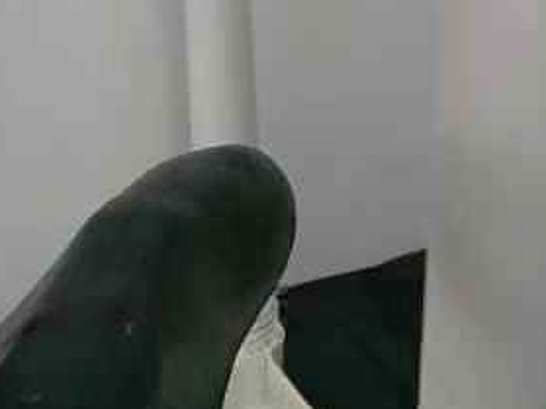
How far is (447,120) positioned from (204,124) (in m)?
0.30

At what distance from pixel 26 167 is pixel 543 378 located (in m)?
0.36

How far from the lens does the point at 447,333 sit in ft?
0.40

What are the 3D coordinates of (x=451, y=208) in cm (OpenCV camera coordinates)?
(2.6, 0.1, 11.7)

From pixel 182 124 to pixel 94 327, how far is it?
386 mm

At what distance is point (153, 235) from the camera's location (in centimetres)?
7.6

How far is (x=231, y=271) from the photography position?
8.6 cm

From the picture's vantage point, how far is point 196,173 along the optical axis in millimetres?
90

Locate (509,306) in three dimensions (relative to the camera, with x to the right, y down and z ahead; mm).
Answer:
(34, 15, 113)

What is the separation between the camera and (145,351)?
0.07 m

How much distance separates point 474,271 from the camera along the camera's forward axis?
4.54 inches

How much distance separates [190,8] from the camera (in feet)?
1.28

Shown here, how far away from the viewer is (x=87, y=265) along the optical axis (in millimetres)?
72

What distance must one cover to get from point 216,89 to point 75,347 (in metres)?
0.35

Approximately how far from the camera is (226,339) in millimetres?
85

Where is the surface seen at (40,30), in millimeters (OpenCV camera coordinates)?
(-113, -87, 413)
